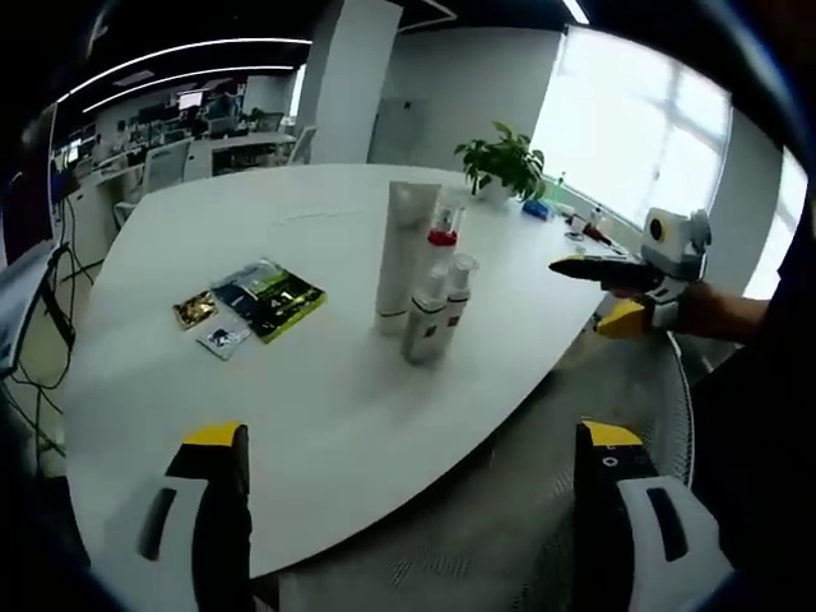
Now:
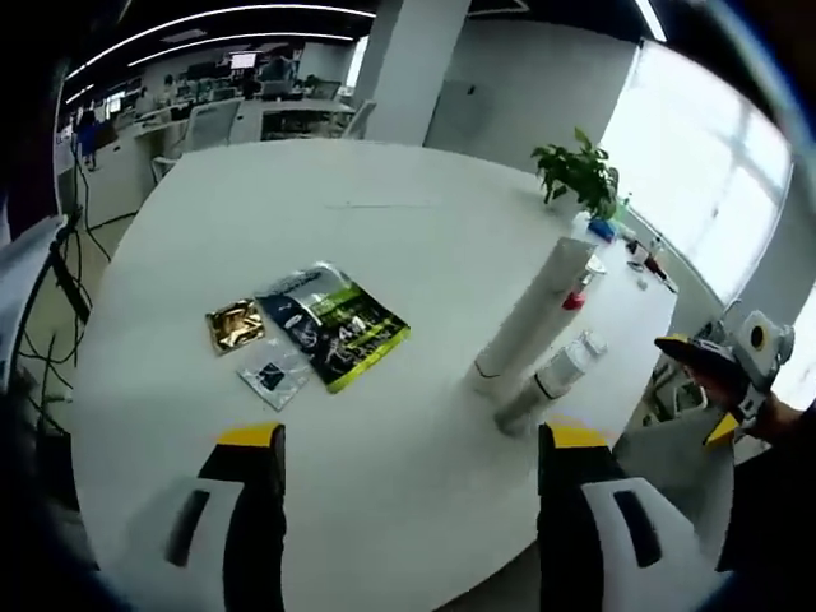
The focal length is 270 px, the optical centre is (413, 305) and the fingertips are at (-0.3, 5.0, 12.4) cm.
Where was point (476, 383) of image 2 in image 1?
[382, 326]
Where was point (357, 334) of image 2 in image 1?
[285, 303]
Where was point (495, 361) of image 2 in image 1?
[387, 301]
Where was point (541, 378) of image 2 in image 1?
[415, 298]
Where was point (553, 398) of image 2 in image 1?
[432, 312]
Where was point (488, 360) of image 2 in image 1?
[381, 301]
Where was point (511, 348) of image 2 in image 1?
[398, 288]
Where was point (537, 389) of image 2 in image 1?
[416, 309]
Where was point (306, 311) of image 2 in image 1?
[247, 292]
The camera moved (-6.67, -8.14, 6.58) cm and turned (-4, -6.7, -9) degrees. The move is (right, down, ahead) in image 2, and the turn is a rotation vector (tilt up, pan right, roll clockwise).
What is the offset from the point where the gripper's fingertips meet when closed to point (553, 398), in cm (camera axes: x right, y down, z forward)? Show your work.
Match in image 1: (432, 312)
Lens distortion: too large to triangulate
Depth by eye: about 19.0 cm
Right of the camera: about 11.5 cm
Down from the camera: about 7.6 cm
From the fingertips = (right, down, depth) - fingertips = (11.5, 7.6, 19.0) - (-0.3, 5.0, 12.4) = (11.8, 2.6, 6.6) cm
If I closed now, would that point be between the fingertips? no
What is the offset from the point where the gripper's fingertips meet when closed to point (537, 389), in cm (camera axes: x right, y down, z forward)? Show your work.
Match in image 1: (416, 309)
Lens distortion: too large to triangulate
Depth by eye: about 19.7 cm
Right of the camera: about 10.2 cm
Down from the camera: about 6.9 cm
From the fingertips = (right, down, depth) - fingertips = (10.2, 6.9, 19.7) - (-0.3, 5.0, 12.4) = (10.5, 1.9, 7.3) cm
If I closed now, would that point be between the fingertips? no
